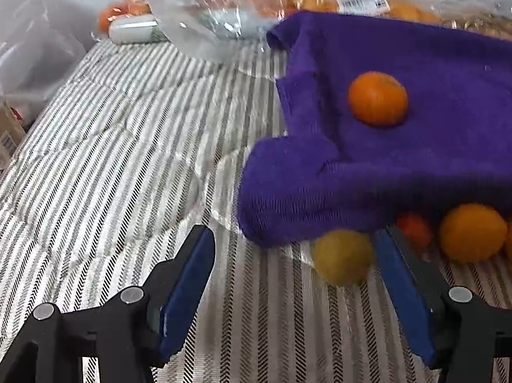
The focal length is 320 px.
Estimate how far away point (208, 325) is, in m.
0.124
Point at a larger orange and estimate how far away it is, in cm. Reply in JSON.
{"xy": [378, 99], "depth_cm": 20.0}
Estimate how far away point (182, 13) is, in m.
0.291
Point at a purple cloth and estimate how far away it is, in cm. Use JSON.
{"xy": [474, 136], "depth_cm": 21.9}
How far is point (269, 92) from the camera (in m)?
0.251
